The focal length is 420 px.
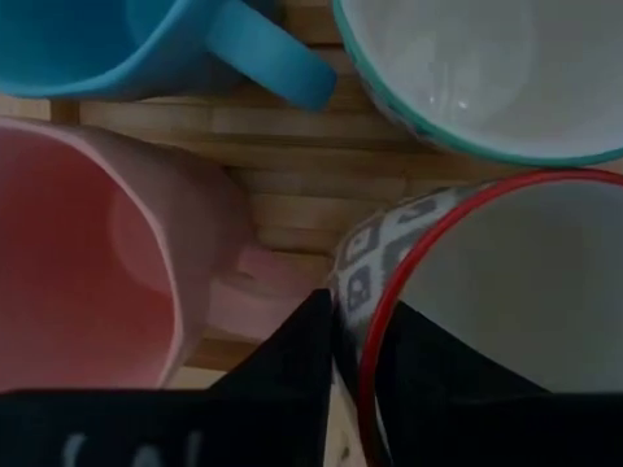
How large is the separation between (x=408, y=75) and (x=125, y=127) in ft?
0.438

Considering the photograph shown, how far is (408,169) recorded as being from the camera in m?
0.188

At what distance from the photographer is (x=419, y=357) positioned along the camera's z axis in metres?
0.069

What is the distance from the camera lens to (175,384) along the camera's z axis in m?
0.221

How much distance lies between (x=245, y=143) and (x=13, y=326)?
0.115 m

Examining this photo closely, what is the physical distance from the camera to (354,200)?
0.636 feet

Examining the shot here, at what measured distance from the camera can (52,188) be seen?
0.146 meters

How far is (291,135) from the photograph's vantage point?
19.2 cm

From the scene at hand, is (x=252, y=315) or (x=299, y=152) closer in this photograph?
(x=252, y=315)

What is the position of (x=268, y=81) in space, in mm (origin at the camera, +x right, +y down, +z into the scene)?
(-11, -38, 106)

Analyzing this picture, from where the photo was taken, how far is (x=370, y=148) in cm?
18.8

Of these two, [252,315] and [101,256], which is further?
[101,256]

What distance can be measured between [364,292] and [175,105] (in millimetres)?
152

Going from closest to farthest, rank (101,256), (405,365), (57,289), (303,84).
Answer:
1. (405,365)
2. (303,84)
3. (57,289)
4. (101,256)

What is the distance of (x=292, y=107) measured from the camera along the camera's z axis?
19.0 cm

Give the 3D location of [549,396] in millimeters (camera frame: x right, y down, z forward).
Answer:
(22, 15, 39)

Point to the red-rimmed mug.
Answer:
[548, 311]

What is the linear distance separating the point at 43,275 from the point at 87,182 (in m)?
0.038
